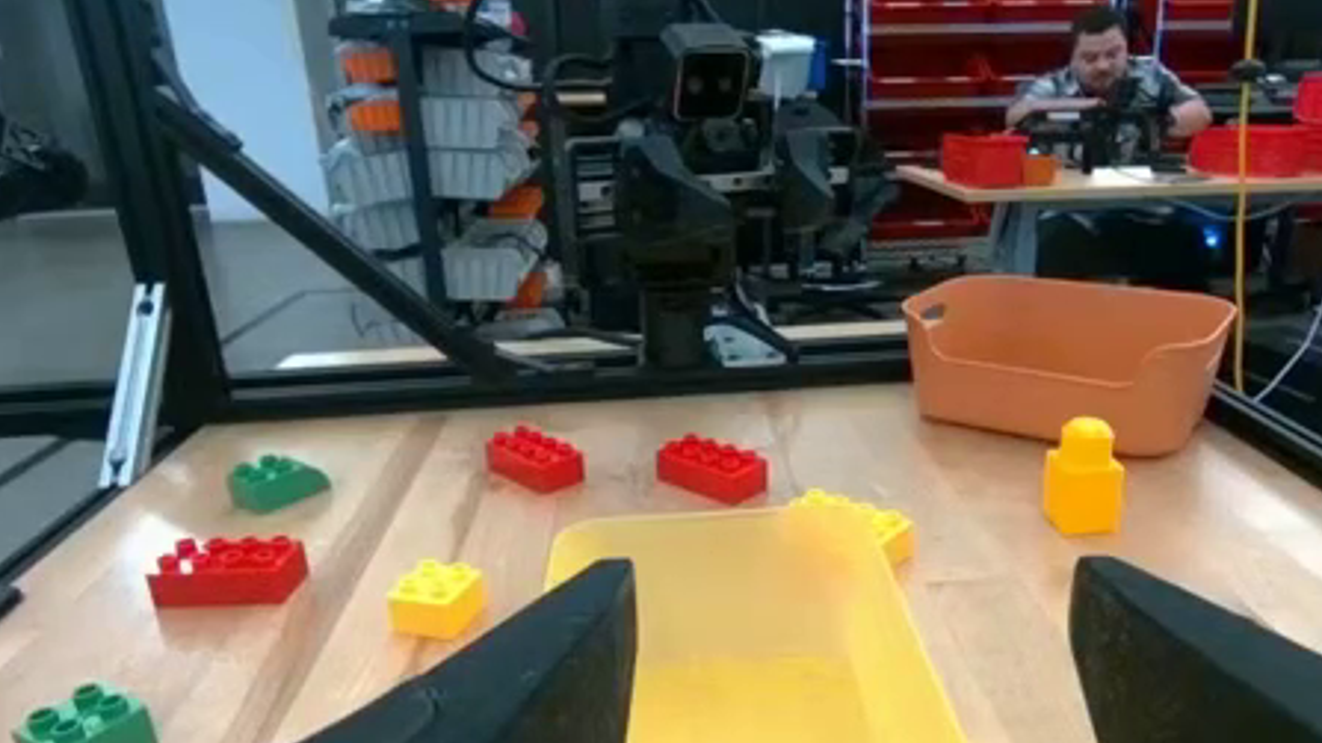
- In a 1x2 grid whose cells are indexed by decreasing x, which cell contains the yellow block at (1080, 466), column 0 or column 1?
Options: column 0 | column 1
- column 0
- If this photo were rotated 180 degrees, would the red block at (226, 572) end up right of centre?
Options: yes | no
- yes
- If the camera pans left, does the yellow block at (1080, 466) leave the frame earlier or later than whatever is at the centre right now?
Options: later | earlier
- earlier
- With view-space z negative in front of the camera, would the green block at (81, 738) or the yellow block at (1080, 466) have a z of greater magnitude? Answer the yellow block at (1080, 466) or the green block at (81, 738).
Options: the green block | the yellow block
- the yellow block
